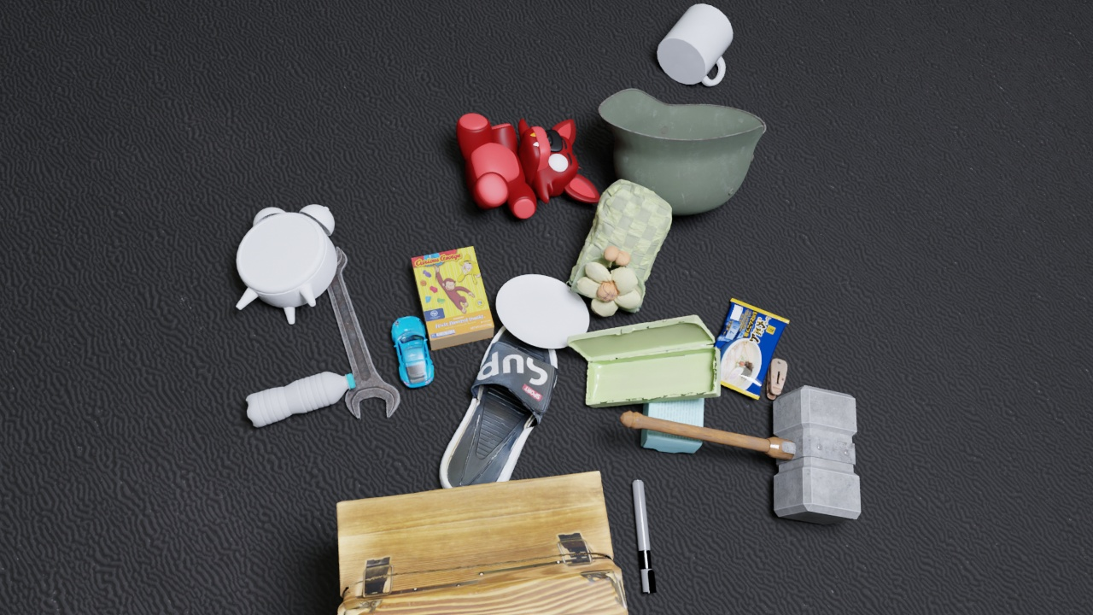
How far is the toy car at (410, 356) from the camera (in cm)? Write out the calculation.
Edges: (405, 316), (420, 387)
Actual size ~ 9.9 cm
Size in pixels = sqrt((420 - 405)**2 + (387 - 316)**2) = 73 px
Focal length ~ 780 px
Depth = focal length * actual size / size in pixels = 780 * 9.9 / 73 = 105.8 cm
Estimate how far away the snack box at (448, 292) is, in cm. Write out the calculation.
Edges: (443, 251), (463, 344)
Actual size ~ 13.3 cm
Size in pixels = sqrt((463 - 443)**2 + (344 - 251)**2) = 95 px
Depth = focal length * actual size / size in pixels = 780 * 13.3 / 95 = 109.2 cm
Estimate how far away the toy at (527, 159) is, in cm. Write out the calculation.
Edges: (468, 188), (596, 188)
Actual size ~ 18.9 cm
Size in pixels = 596 - 468 = 128 px
Depth = focal length * actual size / size in pixels = 780 * 18.9 / 128 = 115.2 cm
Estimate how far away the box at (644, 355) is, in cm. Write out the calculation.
Edges: (568, 346), (711, 333)
Actual size ~ 18.7 cm
Size in pixels = sqrt((711 - 568)**2 + (346 - 333)**2) = 144 px
Depth = focal length * actual size / size in pixels = 780 * 18.7 / 144 = 101.3 cm
